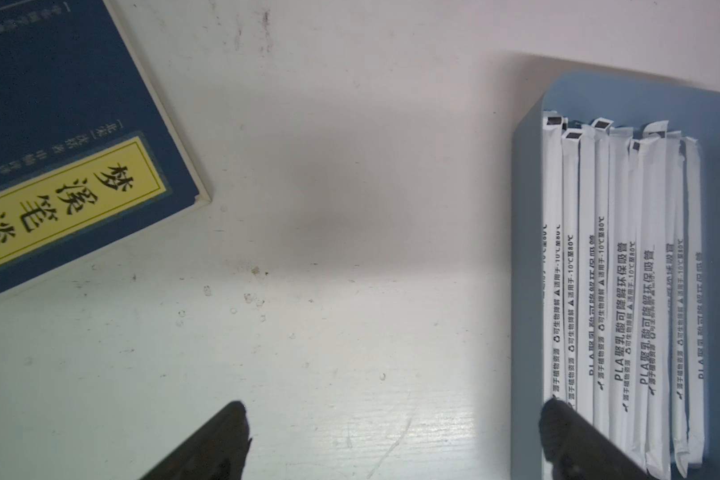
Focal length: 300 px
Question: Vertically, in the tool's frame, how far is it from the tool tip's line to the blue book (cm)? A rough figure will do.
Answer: 5 up

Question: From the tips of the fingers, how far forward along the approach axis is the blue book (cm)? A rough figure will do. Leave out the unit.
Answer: 9

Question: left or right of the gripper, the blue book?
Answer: left

